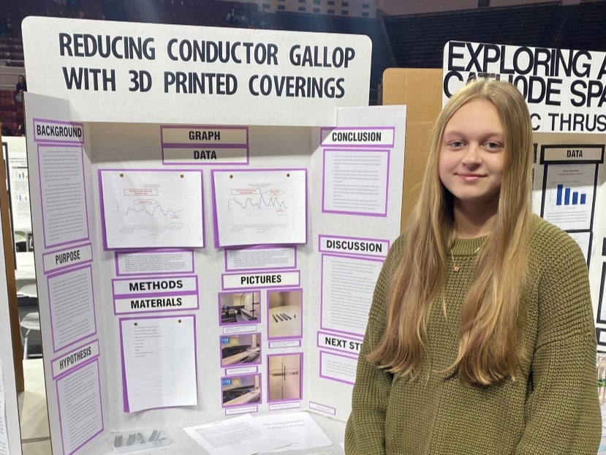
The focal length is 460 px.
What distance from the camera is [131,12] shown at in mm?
5240

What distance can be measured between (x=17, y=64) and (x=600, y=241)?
18.1 feet

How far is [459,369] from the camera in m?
0.92

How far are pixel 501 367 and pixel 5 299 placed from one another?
1110 mm

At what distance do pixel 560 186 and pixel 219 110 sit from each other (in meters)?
1.22

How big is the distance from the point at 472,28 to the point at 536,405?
549 cm

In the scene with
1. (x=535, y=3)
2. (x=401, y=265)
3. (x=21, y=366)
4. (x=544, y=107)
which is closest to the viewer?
(x=401, y=265)

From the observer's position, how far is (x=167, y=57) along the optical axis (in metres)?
1.25

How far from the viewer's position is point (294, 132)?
57.2 inches

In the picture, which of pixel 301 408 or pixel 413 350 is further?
pixel 301 408

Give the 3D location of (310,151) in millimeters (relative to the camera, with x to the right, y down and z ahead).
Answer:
(23, -243, 1472)

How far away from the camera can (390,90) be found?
1398 millimetres

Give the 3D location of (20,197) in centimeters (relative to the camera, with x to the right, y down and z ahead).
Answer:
(-237, -25, 378)

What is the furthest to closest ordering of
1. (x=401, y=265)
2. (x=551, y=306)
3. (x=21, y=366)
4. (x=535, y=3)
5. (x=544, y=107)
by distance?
(x=535, y=3) > (x=21, y=366) > (x=544, y=107) > (x=401, y=265) > (x=551, y=306)

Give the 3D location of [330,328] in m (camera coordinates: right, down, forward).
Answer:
(0.09, 0.33, 1.51)

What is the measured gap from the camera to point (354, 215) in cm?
142

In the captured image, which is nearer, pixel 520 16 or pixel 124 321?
pixel 124 321

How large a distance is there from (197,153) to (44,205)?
455 millimetres

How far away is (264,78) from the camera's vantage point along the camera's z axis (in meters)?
1.32

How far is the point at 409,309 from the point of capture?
985 millimetres

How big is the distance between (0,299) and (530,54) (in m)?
1.57

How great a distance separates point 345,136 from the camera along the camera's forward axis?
4.58 feet
